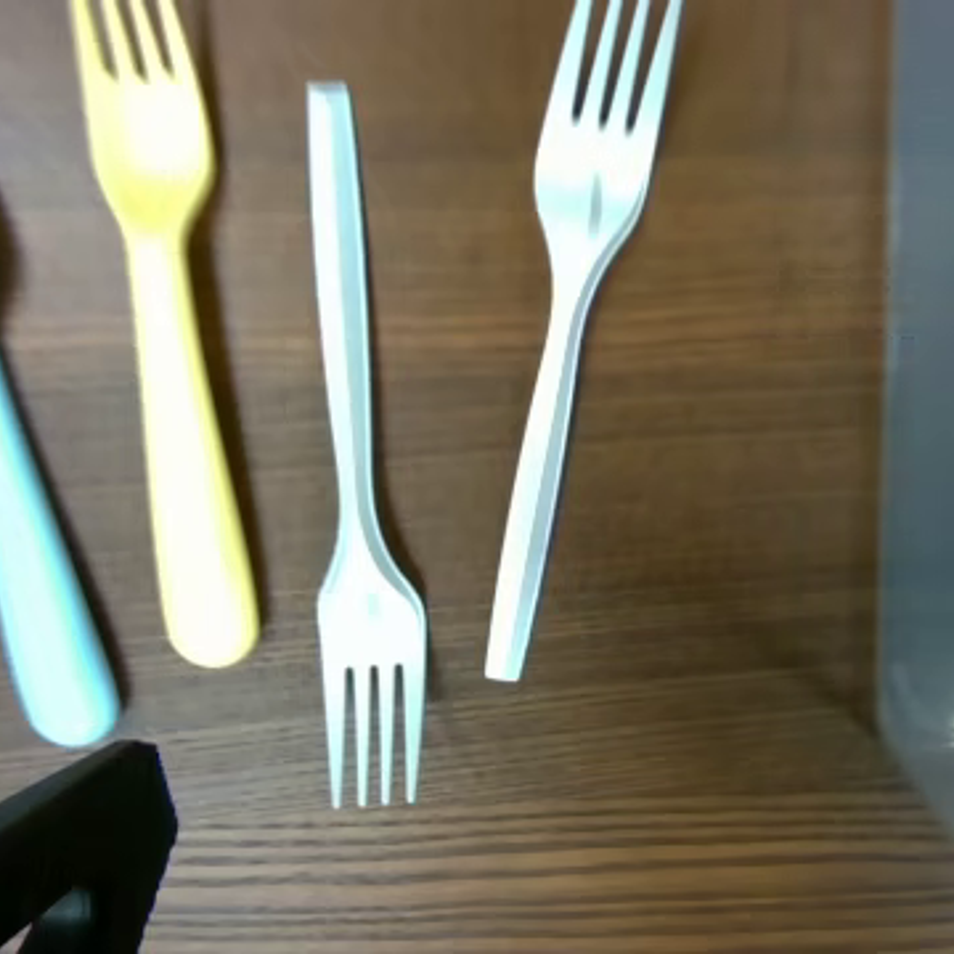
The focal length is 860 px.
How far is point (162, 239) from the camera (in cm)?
19.2
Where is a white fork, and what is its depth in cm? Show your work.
Position in the image: (594, 147)
Endpoints: (491, 678), (605, 111)
Apparent size = sqrt((605 - 491)^2 + (678 - 111)^2) = 578 px
Real size: about 14.4 cm
Depth = focal length * real size / apparent size = 860 * 14.4 / 578 = 21.4 cm
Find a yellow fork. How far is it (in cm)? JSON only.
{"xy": [147, 123], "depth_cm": 19.0}
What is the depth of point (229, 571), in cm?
21.1
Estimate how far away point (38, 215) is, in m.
0.20
